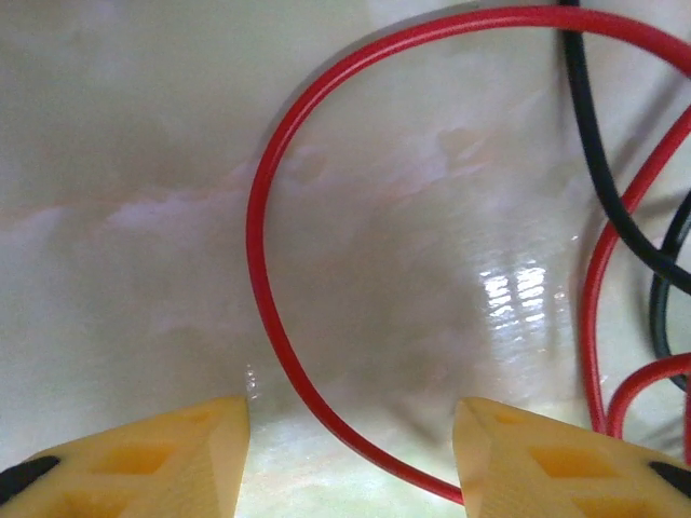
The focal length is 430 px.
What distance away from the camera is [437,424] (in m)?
0.099

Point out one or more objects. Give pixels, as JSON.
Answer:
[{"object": "red cable", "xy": [259, 270]}, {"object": "black cable", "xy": [588, 151]}]

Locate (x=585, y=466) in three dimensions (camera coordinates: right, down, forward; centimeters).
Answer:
(4.0, 3.4, 6.9)

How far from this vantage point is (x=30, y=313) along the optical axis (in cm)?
8.3

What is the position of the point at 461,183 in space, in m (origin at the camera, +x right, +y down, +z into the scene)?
(0.023, -0.015, 0.083)

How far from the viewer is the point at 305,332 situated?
0.089m

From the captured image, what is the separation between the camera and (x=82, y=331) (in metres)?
0.085

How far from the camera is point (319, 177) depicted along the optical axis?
0.080 meters

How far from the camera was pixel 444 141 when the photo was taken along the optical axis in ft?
0.264

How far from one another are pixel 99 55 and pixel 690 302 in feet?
0.427

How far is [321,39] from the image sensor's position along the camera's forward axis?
0.241 ft

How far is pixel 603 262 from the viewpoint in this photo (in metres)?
0.088

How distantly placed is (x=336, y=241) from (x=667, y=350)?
0.261 ft

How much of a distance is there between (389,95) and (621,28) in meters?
0.042

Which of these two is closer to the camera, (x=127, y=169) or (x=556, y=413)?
(x=127, y=169)

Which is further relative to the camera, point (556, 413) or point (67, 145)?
point (556, 413)

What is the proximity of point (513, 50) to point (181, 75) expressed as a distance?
2.34 inches
